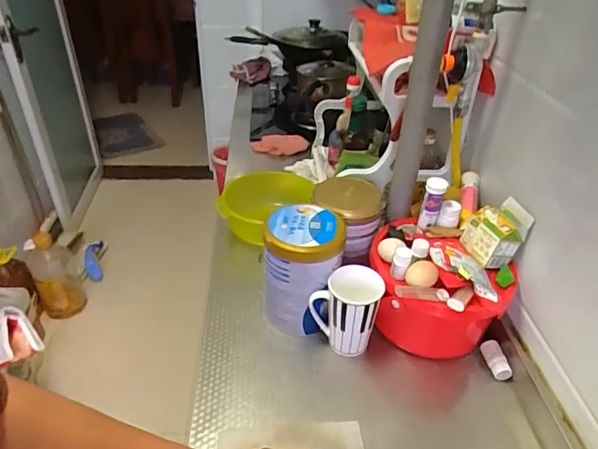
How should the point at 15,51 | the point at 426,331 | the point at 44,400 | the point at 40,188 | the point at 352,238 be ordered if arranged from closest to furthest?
1. the point at 44,400
2. the point at 426,331
3. the point at 352,238
4. the point at 15,51
5. the point at 40,188

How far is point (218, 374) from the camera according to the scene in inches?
28.03

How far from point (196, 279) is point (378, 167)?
141.1 centimetres

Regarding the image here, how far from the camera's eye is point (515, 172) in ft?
2.734

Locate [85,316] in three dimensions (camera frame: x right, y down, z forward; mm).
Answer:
(-878, 379, 1869)

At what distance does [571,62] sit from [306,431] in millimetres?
675

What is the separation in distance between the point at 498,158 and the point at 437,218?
195mm

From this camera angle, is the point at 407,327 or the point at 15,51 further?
the point at 15,51

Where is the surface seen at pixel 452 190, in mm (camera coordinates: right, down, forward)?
(303, -68, 899)

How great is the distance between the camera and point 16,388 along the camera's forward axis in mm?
356

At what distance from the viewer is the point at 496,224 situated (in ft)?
2.333

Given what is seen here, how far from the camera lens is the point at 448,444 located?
66.5cm

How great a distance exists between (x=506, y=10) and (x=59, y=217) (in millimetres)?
2070

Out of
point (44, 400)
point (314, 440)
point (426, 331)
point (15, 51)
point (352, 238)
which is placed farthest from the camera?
point (15, 51)

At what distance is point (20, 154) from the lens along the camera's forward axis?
1.915 meters

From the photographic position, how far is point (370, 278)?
0.697m

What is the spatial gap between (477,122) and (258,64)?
1387 millimetres

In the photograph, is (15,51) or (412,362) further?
(15,51)

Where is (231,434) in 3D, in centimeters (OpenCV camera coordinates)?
(-9.4, 29.3, 63.4)

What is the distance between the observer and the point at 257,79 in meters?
1.920

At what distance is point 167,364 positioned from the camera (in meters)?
1.820

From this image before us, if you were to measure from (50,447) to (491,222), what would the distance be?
25.22 inches

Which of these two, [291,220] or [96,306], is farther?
[96,306]
